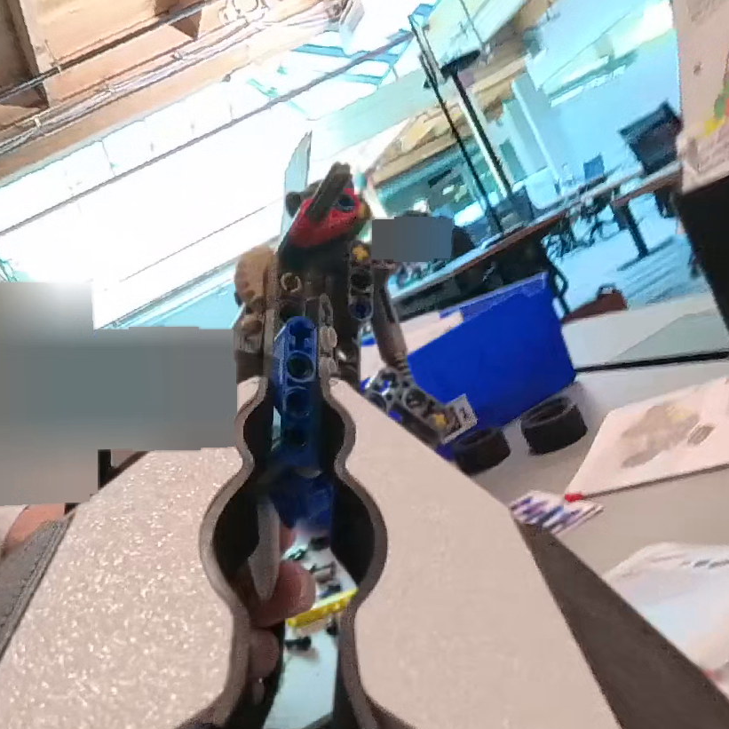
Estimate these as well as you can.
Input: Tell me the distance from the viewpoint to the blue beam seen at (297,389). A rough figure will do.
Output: 6 inches.
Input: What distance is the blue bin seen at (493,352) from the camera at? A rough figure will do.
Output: 26 inches.
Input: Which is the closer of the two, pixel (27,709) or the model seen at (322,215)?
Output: Pixel (27,709).
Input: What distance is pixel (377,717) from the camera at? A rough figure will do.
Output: 3 inches.
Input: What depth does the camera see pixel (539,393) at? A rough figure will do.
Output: 27 inches.
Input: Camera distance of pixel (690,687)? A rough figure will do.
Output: 3 inches.
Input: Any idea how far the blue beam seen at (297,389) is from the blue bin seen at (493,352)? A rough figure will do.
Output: 21 inches.
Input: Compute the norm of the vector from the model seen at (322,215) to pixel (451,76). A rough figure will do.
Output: 217 inches.
